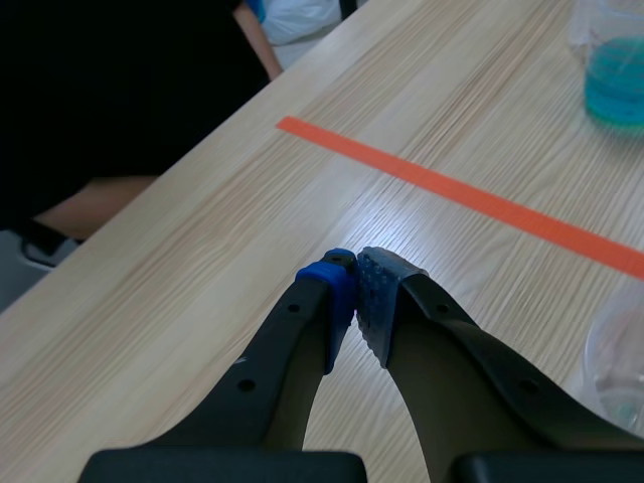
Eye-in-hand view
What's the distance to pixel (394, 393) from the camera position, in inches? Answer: About 9.4 in.
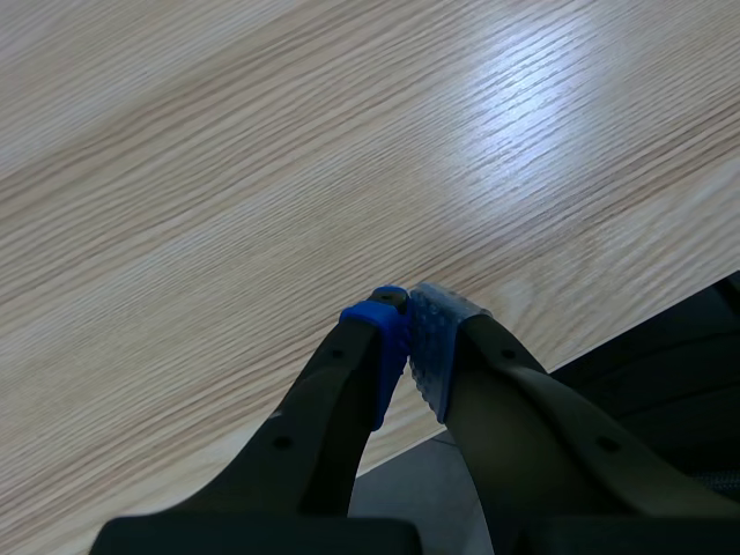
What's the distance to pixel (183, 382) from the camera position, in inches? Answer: About 7.1 in.
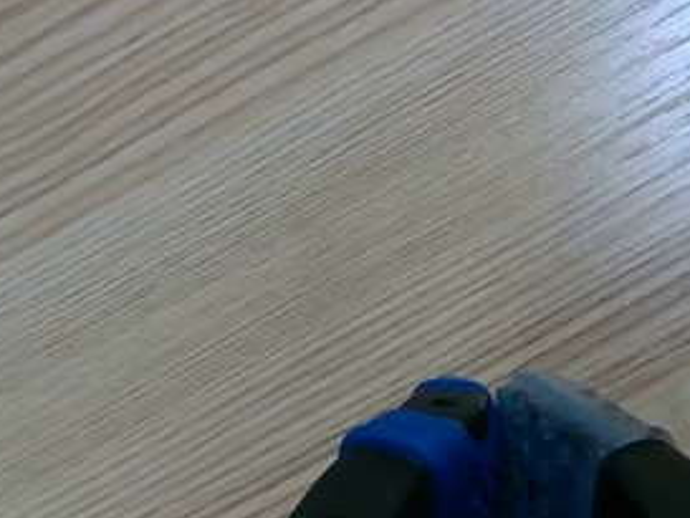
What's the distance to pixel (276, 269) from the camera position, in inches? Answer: About 7.4 in.
